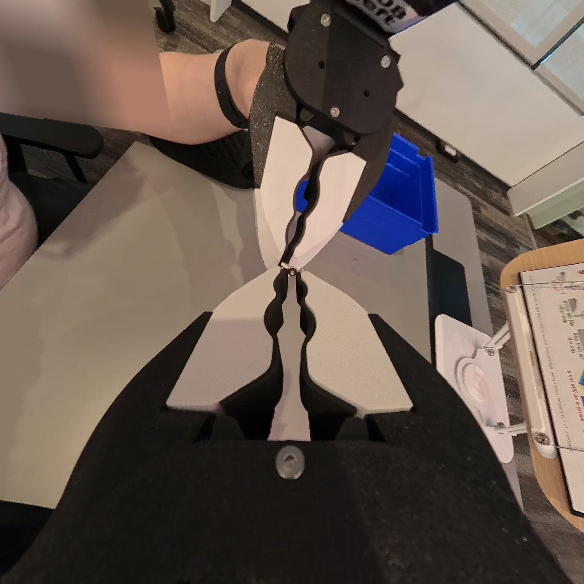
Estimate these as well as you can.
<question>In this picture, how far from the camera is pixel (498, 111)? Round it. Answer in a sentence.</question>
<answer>From where the picture was taken, pixel (498, 111) is about 226 cm away.</answer>
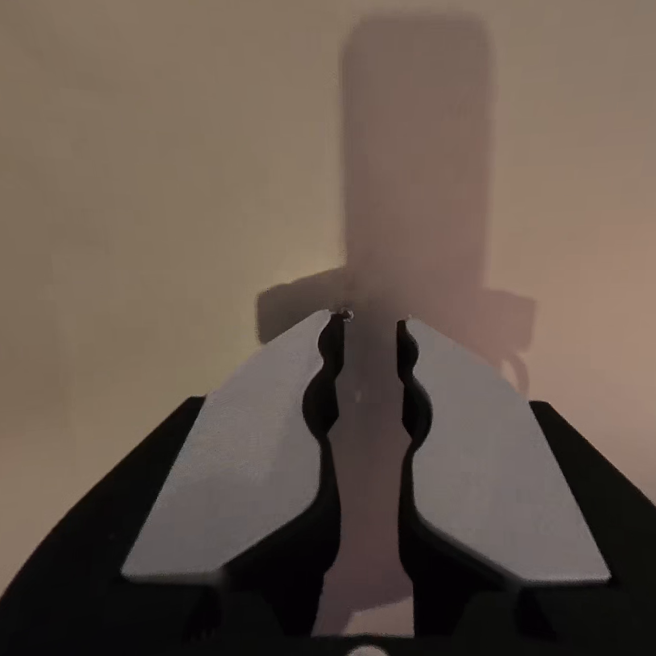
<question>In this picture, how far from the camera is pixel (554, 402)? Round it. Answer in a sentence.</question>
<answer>From where the picture was taken, pixel (554, 402) is about 16 cm away.</answer>
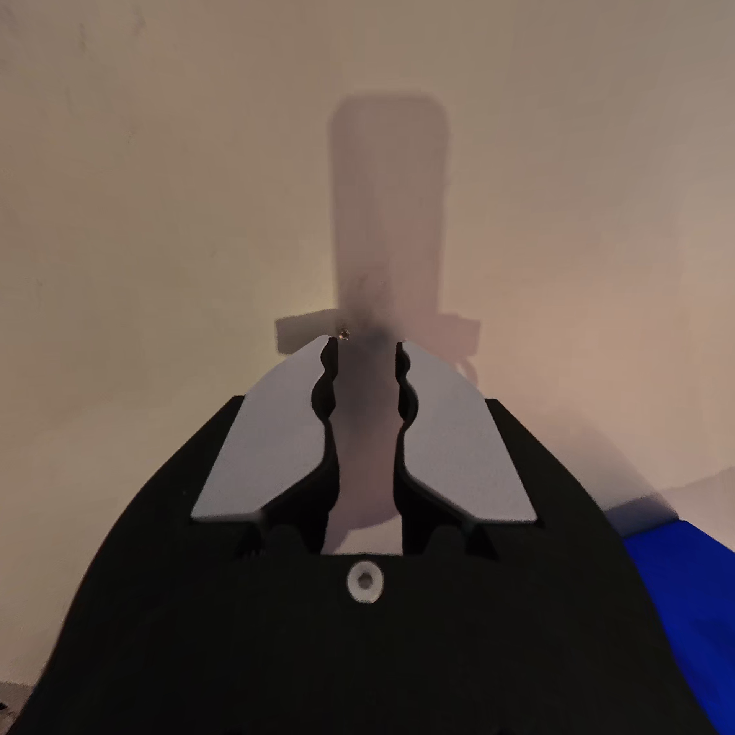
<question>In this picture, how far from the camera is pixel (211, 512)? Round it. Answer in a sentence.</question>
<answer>From where the picture was taken, pixel (211, 512) is about 6 cm away.</answer>
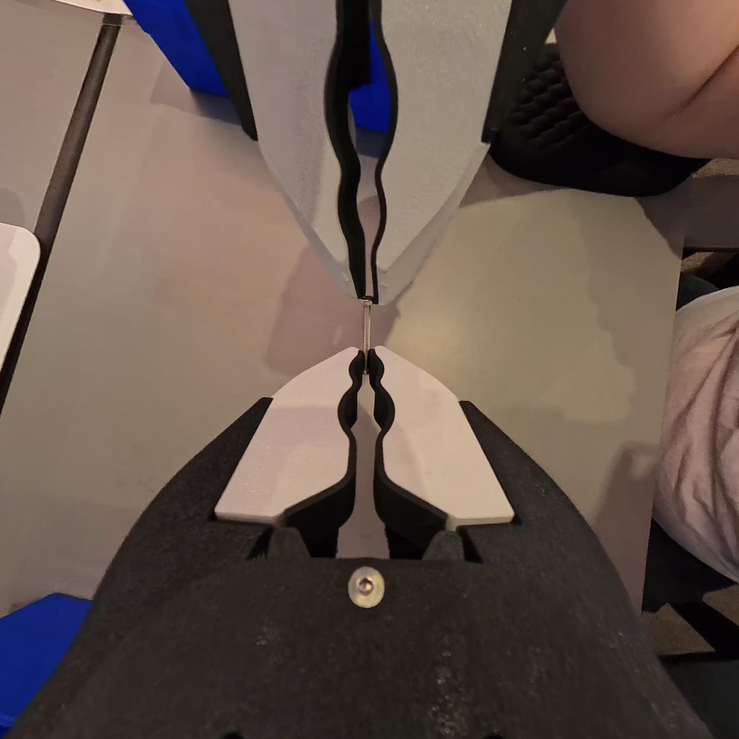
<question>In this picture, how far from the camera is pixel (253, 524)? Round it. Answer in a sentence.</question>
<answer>From where the picture was taken, pixel (253, 524) is about 6 cm away.</answer>
